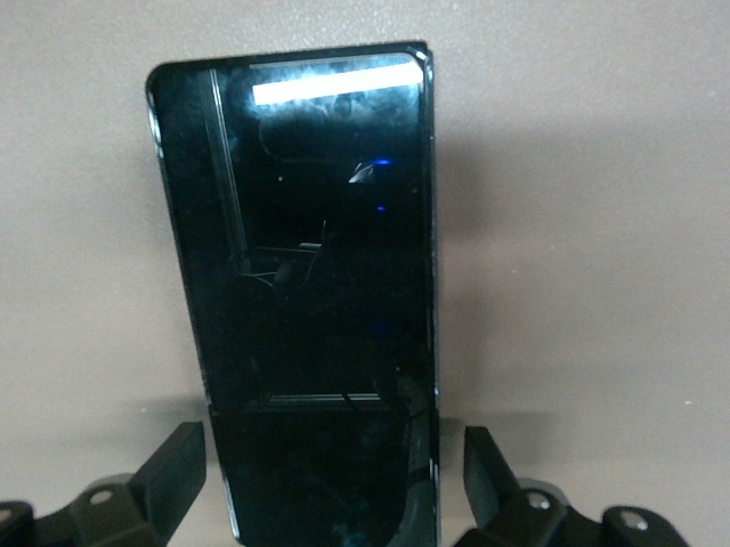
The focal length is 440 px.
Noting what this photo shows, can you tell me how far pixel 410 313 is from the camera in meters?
0.124

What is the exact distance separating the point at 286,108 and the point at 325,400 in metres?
0.083

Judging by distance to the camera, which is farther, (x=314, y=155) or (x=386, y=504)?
(x=386, y=504)

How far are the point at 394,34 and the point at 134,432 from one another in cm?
15.4

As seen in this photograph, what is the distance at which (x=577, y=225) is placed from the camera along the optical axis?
4.91 inches

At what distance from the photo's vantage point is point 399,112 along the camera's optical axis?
0.351ft

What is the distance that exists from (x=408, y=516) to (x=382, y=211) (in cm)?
10.2

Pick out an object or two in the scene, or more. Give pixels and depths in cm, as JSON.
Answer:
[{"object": "phone", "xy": [307, 295], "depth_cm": 12.3}]

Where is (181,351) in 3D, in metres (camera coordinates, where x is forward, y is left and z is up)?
(0.143, 0.061, -0.025)

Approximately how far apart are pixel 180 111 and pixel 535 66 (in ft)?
0.296

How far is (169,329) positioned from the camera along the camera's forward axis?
141 mm

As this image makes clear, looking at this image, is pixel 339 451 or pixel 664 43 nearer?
pixel 664 43

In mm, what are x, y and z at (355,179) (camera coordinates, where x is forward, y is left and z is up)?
(113, 3, 24)

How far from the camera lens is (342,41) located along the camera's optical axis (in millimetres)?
112

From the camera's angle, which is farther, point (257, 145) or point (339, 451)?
point (339, 451)

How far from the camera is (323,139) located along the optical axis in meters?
0.110

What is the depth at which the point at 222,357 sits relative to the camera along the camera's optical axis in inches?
5.15

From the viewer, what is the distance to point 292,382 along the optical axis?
0.132m
